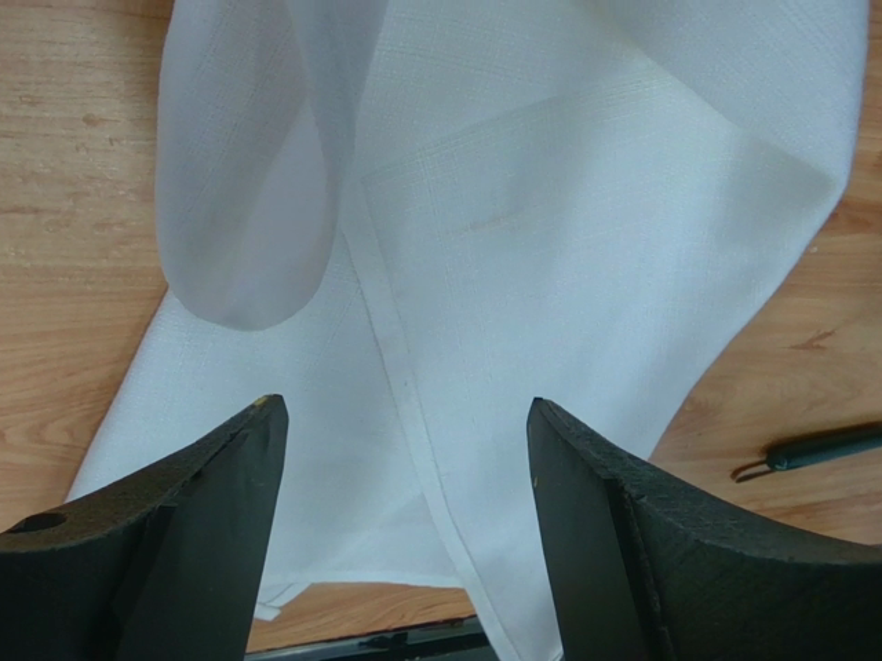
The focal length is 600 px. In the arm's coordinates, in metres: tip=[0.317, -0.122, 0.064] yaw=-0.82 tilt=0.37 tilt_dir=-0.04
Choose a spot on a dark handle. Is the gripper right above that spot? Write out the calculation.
Dark handle: at (815, 448)
Where the gripper would land: (359, 287)
Error right in the picture ≈ 0.252 m
Error up in the picture ≈ -0.138 m
Picture right, in the arm's axes = (cos(yaw), sin(yaw)) = (cos(-0.82), sin(-0.82)) = (0.682, -0.731)
Picture up, in the arm's axes = (-sin(yaw), cos(yaw)) = (0.731, 0.682)
Move = error right × picture right + error up × picture up = 0.252 × (0.682, -0.731) + (-0.138) × (0.731, 0.682) = (0.071, -0.278) m
Goal = tip + move = (0.317, -0.122) + (0.071, -0.278) = (0.388, -0.400) m
Length of the move = √(0.071² + (-0.278)²) = 0.287 m
Lined up (within 0.02 m)? 0.287 ≥ 0.02, so no
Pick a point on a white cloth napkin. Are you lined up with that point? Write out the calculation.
White cloth napkin: at (538, 172)
Where the gripper would land: (359, 287)
Error right in the picture ≈ 0.058 m
Error up in the picture ≈ 0.035 m
Picture right, in the arm's axes = (cos(yaw), sin(yaw)) = (cos(-0.82), sin(-0.82)) = (0.682, -0.731)
Picture up, in the arm's axes = (-sin(yaw), cos(yaw)) = (0.731, 0.682)
Move = error right × picture right + error up × picture up = 0.058 × (0.682, -0.731) + 0.035 × (0.731, 0.682) = (0.065, -0.019) m
Goal = tip + move = (0.317, -0.122) + (0.065, -0.019) = (0.382, -0.141) m
Length of the move = √(0.065² + (-0.019)²) = 0.068 m
Lined up (within 0.02 m)? 0.068 ≥ 0.02, so no
